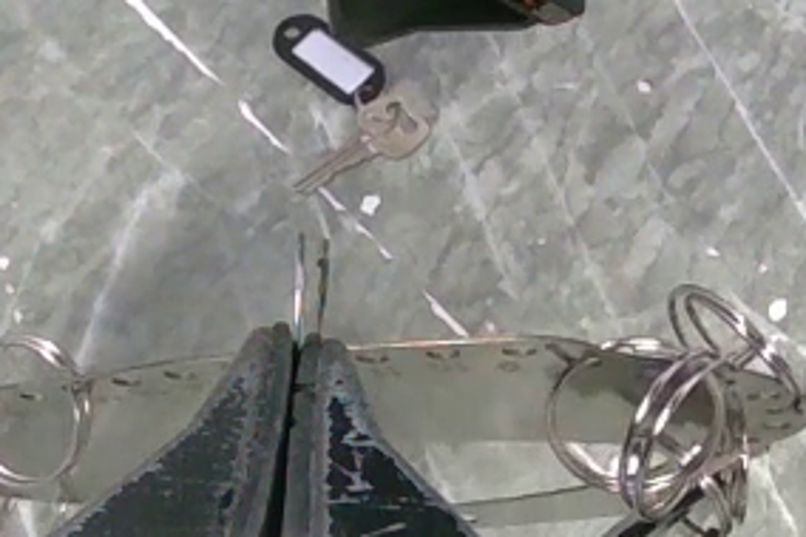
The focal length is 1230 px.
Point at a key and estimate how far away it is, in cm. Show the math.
Position in the image: (395, 120)
Edge pixels: (292, 187), (424, 108)
Size in the image = sqrt((424 - 292)^2 + (187 - 108)^2) = 154 px
Real size: about 5.6 cm
Distance = focal length * real size / size in the image = 1230 * 5.6 / 154 = 44.7 cm
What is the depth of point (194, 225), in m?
0.427
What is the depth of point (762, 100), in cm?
44.6
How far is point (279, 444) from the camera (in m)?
0.105
